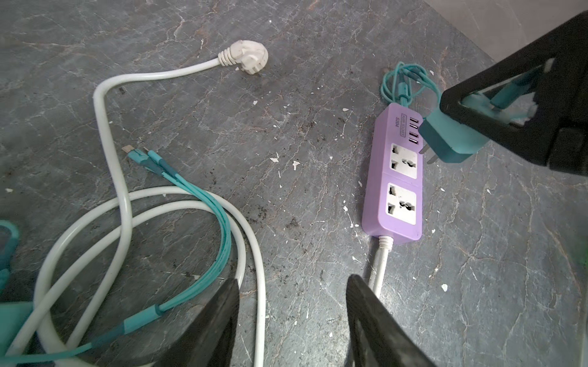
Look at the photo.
| the white plug at 246,52 forward distance from tips along the approach axis | 21 centimeters |
| side shift to align with the white plug at 246,52 | Left: 5 centimeters |
| required vertical fingertip shift to the white plug at 246,52, wrist frame | Up: 10 centimeters |
